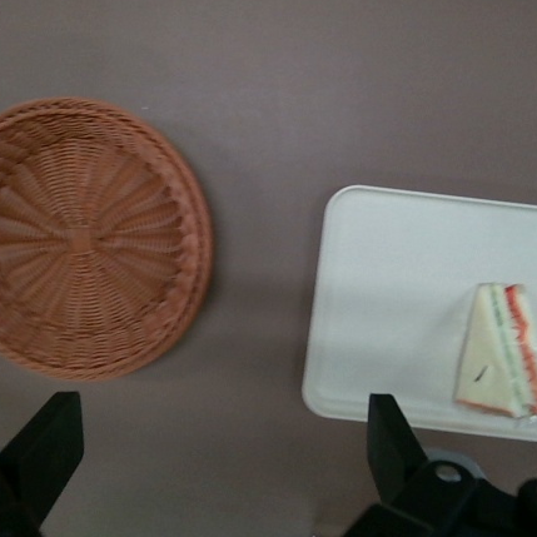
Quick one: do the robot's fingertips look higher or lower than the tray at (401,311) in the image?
lower

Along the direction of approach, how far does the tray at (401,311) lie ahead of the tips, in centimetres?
37.1

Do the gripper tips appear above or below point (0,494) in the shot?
above

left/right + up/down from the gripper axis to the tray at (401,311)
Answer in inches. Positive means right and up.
[+6.6, -3.4]

